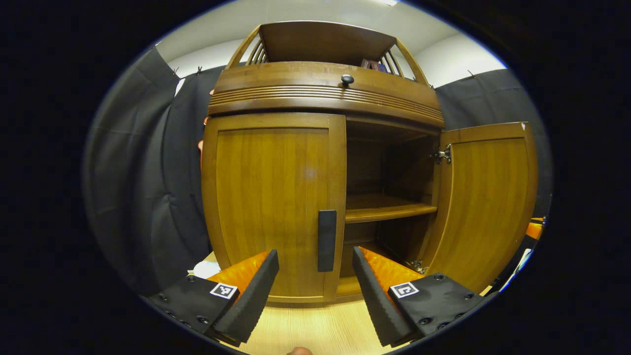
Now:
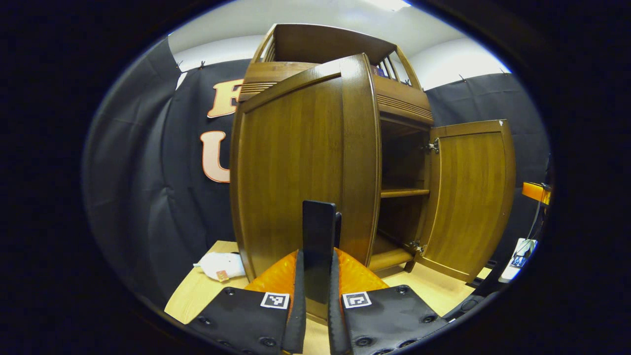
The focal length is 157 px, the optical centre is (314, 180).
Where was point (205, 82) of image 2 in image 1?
[202, 88]
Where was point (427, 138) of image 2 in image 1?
[437, 144]
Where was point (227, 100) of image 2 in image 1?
hidden
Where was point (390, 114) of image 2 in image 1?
[389, 116]
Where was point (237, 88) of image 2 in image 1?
hidden
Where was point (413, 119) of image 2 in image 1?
[419, 121]
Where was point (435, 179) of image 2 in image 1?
[444, 194]
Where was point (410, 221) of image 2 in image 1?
[414, 239]
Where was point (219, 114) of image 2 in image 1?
hidden
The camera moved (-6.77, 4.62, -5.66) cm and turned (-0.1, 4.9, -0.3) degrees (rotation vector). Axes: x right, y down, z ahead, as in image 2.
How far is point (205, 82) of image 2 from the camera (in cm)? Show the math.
Match in image 1: (202, 88)
Lens distortion: too large to triangulate
Estimated depth: about 67.8 cm
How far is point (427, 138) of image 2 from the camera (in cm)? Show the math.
Match in image 1: (437, 144)
Lens distortion: too large to triangulate
Estimated depth: about 39.1 cm
